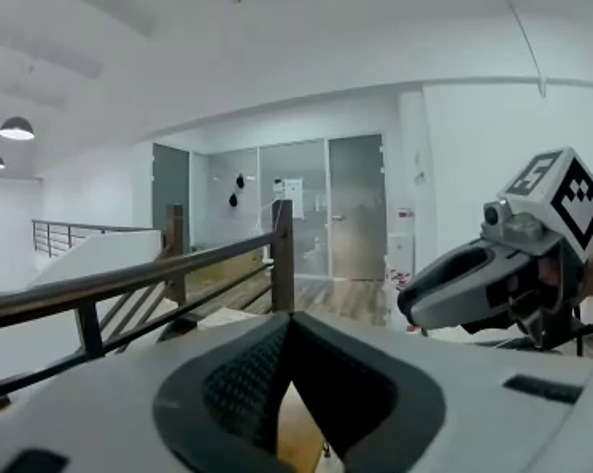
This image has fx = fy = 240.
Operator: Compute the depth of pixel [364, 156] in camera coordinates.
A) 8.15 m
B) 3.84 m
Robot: B
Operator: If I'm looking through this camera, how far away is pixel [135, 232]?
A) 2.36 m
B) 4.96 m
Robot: A
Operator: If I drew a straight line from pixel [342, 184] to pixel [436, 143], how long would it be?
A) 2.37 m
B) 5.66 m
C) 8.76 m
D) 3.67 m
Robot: A
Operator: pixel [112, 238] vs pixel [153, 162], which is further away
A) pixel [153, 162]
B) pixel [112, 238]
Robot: A
